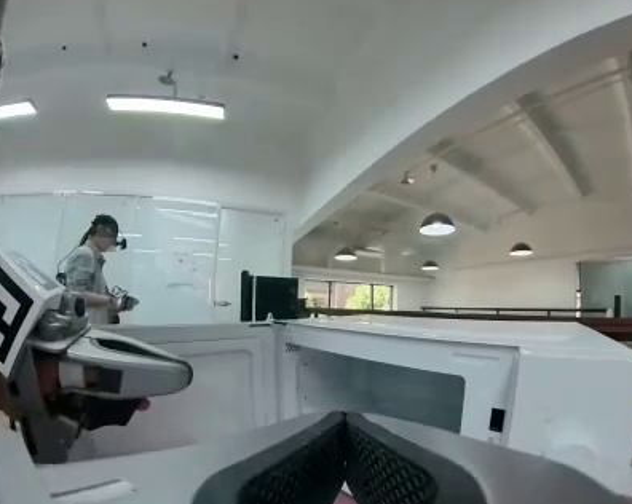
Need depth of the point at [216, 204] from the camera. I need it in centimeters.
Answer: 314.8 cm
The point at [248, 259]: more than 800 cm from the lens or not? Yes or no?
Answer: No
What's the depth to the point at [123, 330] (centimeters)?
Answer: 25.7 cm
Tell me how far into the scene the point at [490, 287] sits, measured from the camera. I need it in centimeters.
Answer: 409.1 cm
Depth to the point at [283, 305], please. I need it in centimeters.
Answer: 181.3 cm
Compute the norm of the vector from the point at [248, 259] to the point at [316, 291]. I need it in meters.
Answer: 2.129 m
